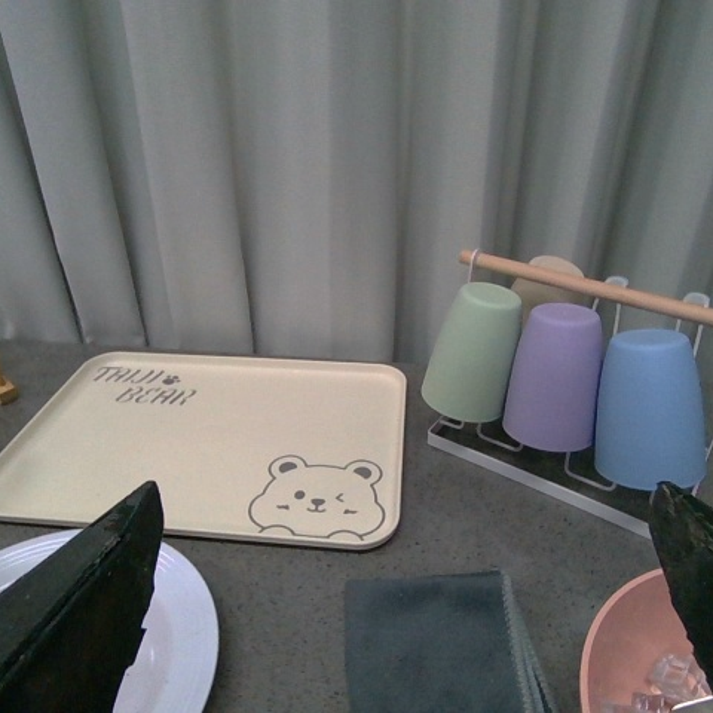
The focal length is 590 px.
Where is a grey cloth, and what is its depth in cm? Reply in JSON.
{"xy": [438, 645], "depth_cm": 38.1}
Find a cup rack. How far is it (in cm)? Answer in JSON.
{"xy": [484, 446], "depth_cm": 55.7}
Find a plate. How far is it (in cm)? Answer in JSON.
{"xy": [171, 675], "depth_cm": 35.2}
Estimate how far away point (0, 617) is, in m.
0.068
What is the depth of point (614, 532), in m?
0.480
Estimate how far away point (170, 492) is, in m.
0.524
